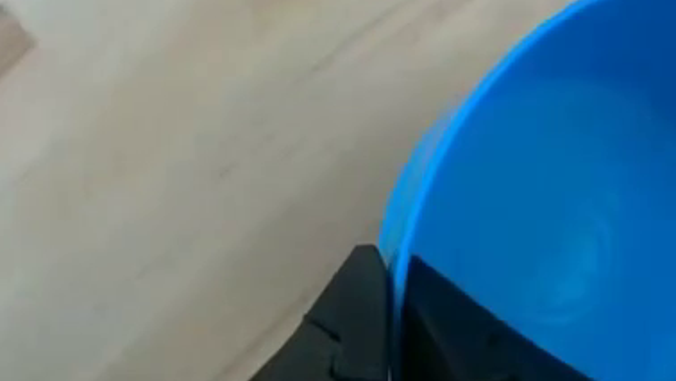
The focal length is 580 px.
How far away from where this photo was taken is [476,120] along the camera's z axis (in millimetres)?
128

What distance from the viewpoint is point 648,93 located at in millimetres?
134

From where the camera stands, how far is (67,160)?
22.1cm

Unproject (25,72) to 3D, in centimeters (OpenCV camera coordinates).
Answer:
(-12.0, -4.6, 22.2)

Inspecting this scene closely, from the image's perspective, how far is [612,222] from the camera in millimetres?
144

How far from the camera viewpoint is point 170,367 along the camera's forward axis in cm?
22.0

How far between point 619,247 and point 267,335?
0.128m

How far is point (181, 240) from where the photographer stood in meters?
0.219

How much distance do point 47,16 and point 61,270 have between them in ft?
0.321

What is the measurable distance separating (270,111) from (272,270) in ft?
0.195

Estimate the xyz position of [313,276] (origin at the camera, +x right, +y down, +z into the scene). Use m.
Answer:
(-0.009, 0.032, 0.217)

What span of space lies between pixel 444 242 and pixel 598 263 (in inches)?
1.67

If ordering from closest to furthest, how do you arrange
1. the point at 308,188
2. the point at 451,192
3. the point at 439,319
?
1. the point at 439,319
2. the point at 451,192
3. the point at 308,188

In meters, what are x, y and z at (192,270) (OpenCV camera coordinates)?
(-0.055, 0.030, 0.219)

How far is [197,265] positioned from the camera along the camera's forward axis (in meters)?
0.219

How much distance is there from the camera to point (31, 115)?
22.2cm

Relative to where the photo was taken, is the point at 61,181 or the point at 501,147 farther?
the point at 61,181

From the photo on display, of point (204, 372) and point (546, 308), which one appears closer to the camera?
point (546, 308)

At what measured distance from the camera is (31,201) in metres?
0.222

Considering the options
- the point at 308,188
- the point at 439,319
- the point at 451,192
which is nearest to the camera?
the point at 439,319

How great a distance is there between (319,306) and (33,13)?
0.655ft

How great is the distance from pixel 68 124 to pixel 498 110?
0.167 m

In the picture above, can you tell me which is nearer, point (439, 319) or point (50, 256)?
point (439, 319)
